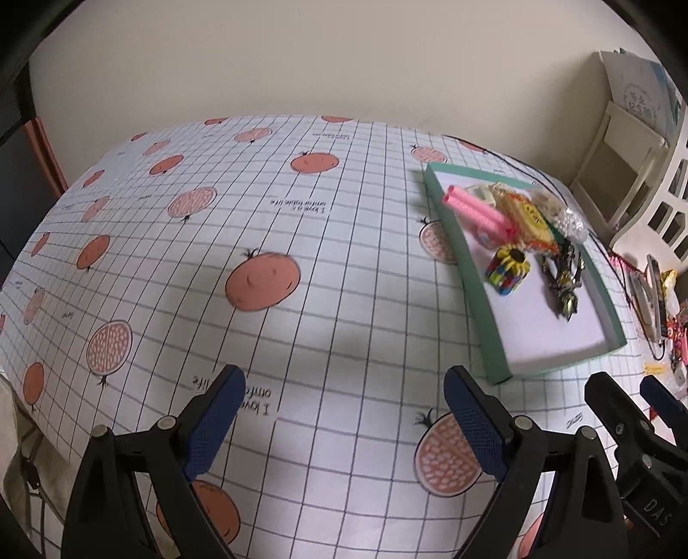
Which is further off, the spot at [351, 344] or the spot at [256, 478]?
the spot at [351, 344]
For this image, determine the depth of the spot at [430, 423].
Around 17.1 cm.
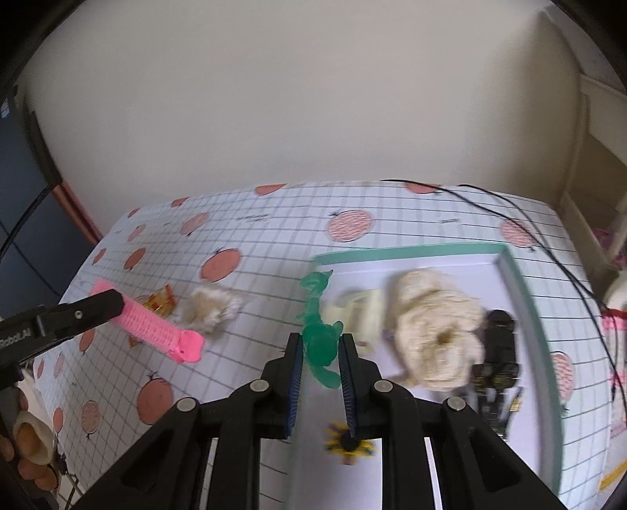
Which is further off, the spot at [334, 463] or the spot at [363, 254]?
the spot at [363, 254]
For this image, determine the depth of the spot at [248, 123].
Around 42.1 cm.
